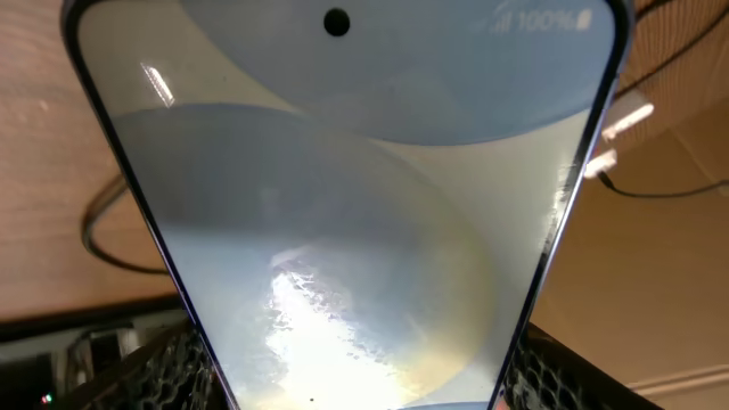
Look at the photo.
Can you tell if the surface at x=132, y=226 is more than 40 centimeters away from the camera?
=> nope
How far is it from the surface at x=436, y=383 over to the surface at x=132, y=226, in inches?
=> roughly 9.8 inches
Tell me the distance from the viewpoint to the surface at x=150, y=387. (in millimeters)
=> roughly 66 millimeters
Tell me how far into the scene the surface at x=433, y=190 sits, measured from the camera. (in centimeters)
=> roughly 6.7 centimeters
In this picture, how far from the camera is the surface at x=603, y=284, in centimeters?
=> roughly 78.7 centimeters
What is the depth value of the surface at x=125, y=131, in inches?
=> roughly 2.4 inches
